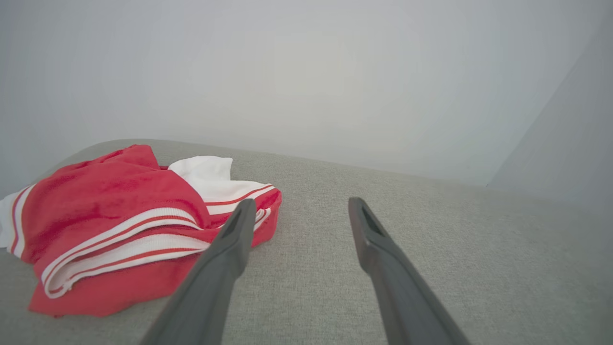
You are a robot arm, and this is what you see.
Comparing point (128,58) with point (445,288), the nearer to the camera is point (445,288).
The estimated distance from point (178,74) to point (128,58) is 4 inches.
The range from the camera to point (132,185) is 8 inches.
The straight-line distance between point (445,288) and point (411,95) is 18 inches.
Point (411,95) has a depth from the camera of 22 inches.
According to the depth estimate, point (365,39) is 19 inches from the camera.
